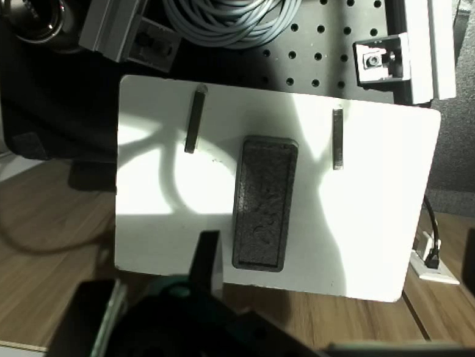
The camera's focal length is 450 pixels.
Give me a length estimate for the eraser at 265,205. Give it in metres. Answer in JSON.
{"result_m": 0.131}

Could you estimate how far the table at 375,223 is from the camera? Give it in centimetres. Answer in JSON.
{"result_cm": 44.2}

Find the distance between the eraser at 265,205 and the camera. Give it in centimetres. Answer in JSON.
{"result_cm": 43.1}

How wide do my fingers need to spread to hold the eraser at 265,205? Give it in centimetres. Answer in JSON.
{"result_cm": 5.6}

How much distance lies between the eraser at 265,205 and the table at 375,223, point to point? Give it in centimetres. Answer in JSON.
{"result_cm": 11.0}

